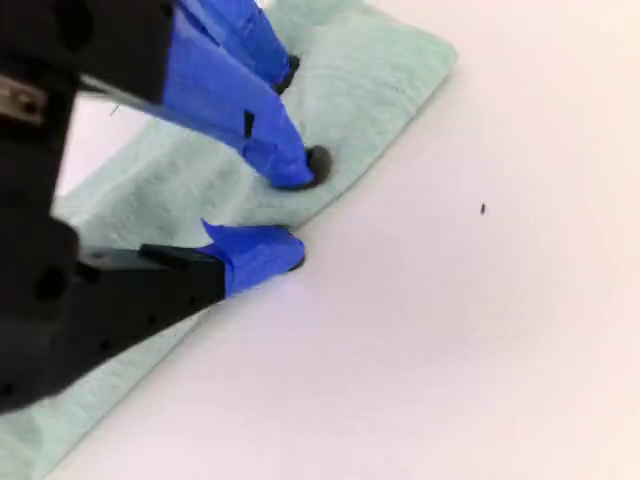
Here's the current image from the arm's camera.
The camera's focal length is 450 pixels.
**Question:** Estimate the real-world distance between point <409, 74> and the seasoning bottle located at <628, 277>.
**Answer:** Not visible.

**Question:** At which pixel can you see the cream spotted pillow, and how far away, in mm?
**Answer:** Not in this picture.

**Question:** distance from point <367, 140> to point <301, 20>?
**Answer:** 60 mm.

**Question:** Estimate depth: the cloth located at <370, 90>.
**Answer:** 156 mm.

